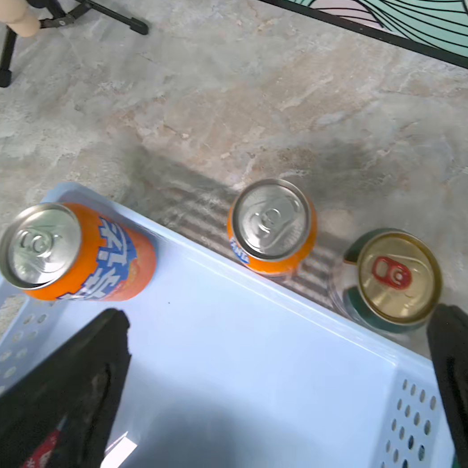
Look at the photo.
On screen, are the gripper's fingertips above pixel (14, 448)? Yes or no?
Yes
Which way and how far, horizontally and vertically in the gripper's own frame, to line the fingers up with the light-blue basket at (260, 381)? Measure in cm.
1.3 cm left; 16.4 cm down
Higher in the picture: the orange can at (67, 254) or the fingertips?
The orange can at (67, 254)
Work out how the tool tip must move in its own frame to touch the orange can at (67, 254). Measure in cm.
13.6 cm left; 3.1 cm down; 9.6 cm forward
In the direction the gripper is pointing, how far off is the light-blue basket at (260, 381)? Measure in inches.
4.1 in
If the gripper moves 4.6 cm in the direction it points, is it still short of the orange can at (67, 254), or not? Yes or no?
Yes
